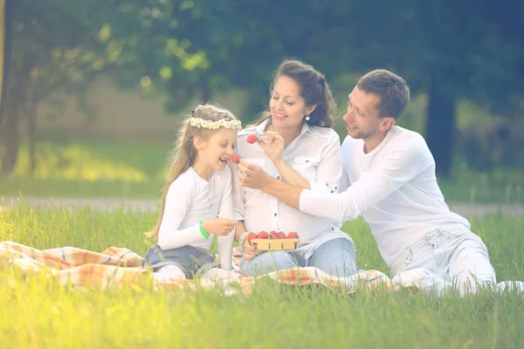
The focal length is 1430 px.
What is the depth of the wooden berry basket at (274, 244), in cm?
913.4
